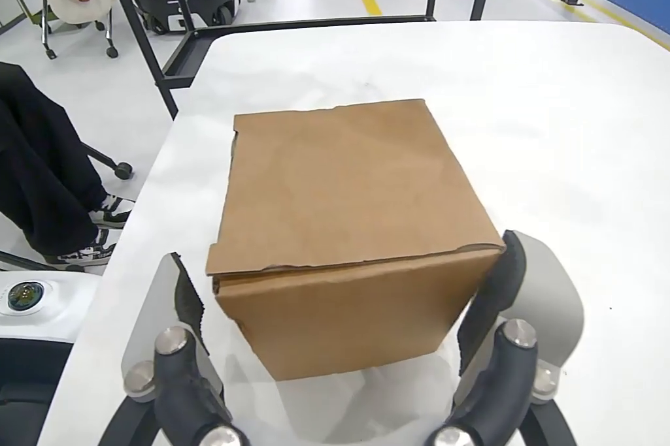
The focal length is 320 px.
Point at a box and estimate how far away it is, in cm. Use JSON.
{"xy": [341, 192], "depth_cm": 9.5}
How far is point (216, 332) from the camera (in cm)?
15.9
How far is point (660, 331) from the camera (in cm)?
15.3
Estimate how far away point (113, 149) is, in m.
1.292
